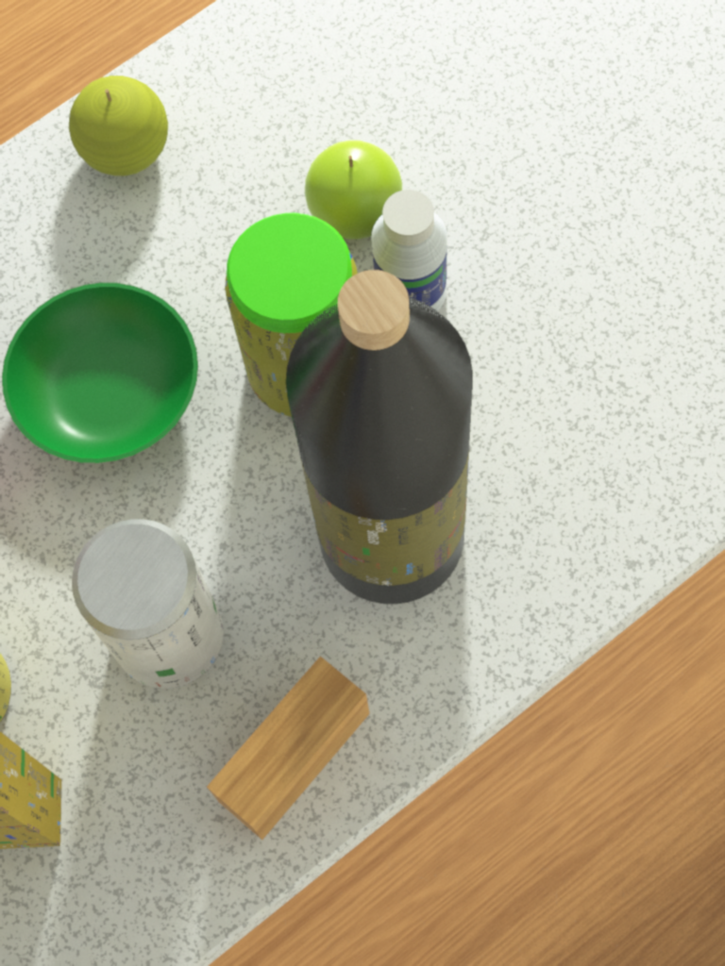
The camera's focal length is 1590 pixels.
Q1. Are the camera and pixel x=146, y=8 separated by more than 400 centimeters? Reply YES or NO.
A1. NO

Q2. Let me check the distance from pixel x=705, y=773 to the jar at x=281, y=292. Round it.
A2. 96 centimeters

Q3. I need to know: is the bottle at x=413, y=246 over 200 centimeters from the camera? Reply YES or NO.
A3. NO

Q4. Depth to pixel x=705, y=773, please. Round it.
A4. 164 centimeters

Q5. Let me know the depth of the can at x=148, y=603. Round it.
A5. 83 centimeters

